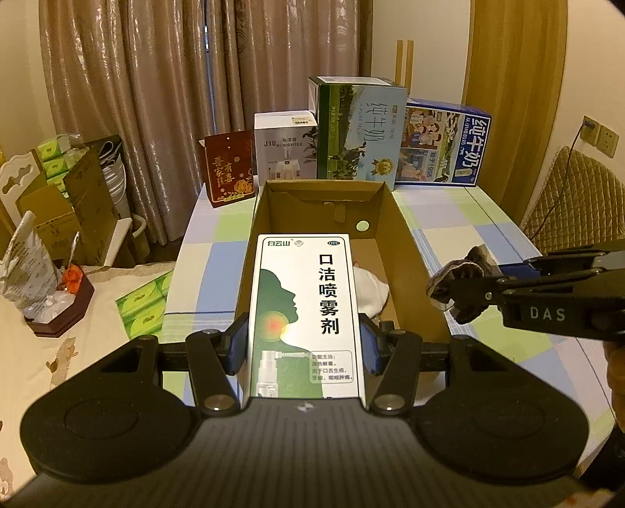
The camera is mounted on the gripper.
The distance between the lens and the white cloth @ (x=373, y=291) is 42.4 cm.
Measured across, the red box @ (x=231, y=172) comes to 10.5 cm.
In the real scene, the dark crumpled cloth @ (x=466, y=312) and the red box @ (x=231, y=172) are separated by 56.7 cm, point to point.
